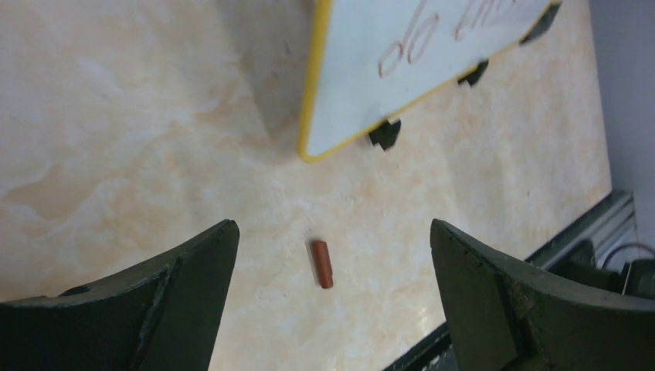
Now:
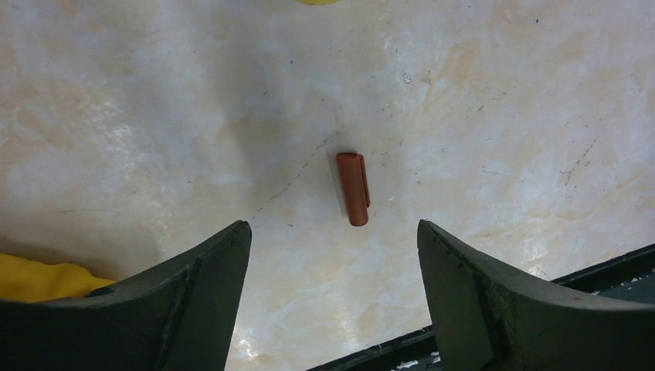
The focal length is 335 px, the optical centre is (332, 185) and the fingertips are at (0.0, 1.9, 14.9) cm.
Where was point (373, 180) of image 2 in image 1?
[332, 258]
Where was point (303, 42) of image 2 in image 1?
[292, 180]
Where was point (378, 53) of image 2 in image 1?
[328, 184]
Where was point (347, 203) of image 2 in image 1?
[319, 275]
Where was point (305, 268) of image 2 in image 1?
[294, 330]
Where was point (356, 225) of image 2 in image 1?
[326, 288]
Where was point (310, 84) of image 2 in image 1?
[295, 202]
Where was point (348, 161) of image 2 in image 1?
[320, 246]
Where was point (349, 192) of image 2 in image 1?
[320, 266]
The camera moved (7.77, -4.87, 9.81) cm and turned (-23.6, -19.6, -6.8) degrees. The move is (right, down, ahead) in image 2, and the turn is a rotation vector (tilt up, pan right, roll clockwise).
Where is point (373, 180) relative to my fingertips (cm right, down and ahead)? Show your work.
In image 1: (332, 258)
Lens distortion: small
Corrected for the turn = (332, 258) rotated by (23.6, 19.6, 6.8) degrees = (452, 124)
Parallax in x = 452 - 373 = 79 px
Pixels from centre = 452 - 332 = 120 px
Depth = (focal length * move right - pixels from centre * move ahead) / parallax = (335 * 7.77 - 120 * 9.81) / 79 = (2602.95 - 1177.2) / 79 = 1425.75 / 79 = 18.0 cm
Right of the camera = (x - centre x) * depth / focal length = (373 - 332) * 18.0 / 335 = 2.2 cm
Down from the camera = (y - centre y) * depth / focal length = (180 - 185) * 18.0 / 335 = -0.3 cm
Offset = (right, down, depth) - fingertips = (2.2, -0.3, 18.0) - (0.0, 1.9, 14.9) = (2.2, -2.2, 3.1) cm
Between the fingers? no
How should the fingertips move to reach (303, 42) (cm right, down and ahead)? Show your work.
In image 1: (292, 180)
Lens distortion: small
Corrected for the turn = (292, 180) rotated by (23.6, 19.6, 6.8) degrees = (422, 32)
Parallax in x = 422 - 303 = 119 px
Pixels from centre = 422 - 332 = 90 px
Depth = (focal length * move right - pixels from centre * move ahead) / parallax = (335 * 7.77 - 90 * 9.81) / 119 = (2602.95 - 882.9) / 119 = 1720.05 / 119 = 14.5 cm
Right of the camera = (x - centre x) * depth / focal length = (303 - 332) * 14.5 / 335 = -1.3 cm
Down from the camera = (y - centre y) * depth / focal length = (42 - 185) * 14.5 / 335 = -6.2 cm
Offset = (right, down, depth) - fingertips = (-1.3, -6.2, 14.5) - (0.0, 1.9, 14.9) = (-1.3, -8.1, -0.4) cm
Between the fingers? no
